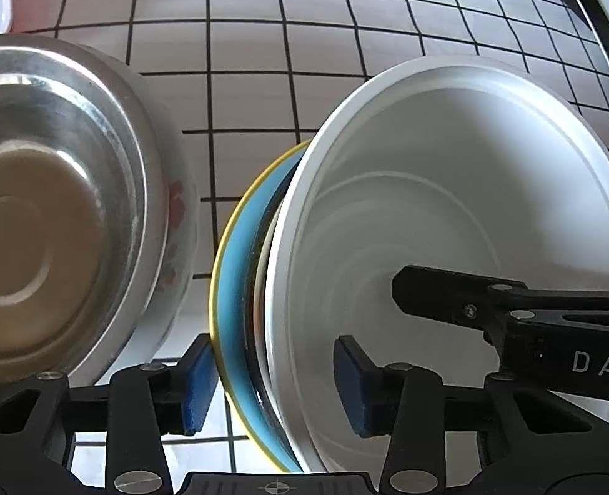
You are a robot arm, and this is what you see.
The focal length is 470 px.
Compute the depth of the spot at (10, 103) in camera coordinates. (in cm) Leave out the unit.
18.6
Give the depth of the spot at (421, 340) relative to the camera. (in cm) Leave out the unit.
16.9
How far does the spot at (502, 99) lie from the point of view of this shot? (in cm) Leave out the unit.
13.4
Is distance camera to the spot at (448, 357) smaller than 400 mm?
yes
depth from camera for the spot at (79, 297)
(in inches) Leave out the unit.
8.0
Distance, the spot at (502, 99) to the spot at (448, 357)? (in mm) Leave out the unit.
97
